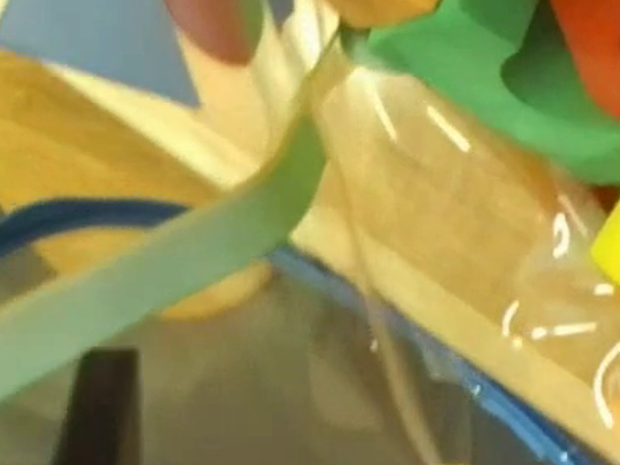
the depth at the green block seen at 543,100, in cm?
27.1
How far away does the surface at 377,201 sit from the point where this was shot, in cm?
34.4
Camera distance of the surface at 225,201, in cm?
21.0
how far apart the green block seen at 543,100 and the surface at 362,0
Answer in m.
0.047
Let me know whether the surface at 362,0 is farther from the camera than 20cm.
Yes.
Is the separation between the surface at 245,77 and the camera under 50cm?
Yes.
